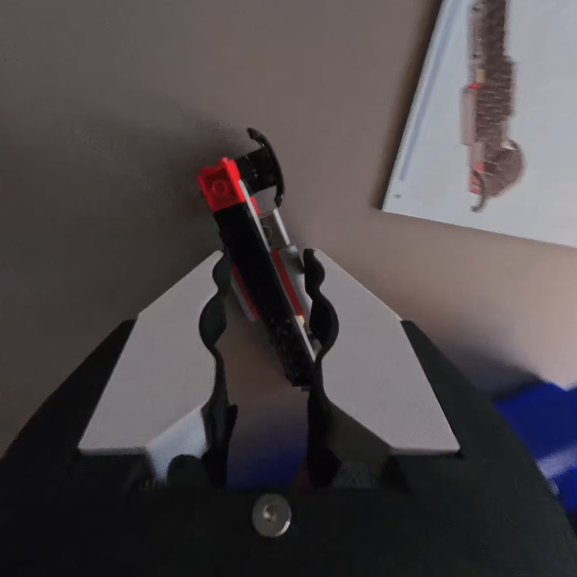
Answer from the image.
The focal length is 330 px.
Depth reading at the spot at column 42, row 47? Close to 126 mm.
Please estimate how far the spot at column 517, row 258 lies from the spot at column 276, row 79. About 140 mm, straight-line.
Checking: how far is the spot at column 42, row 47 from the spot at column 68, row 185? Approximately 53 mm.
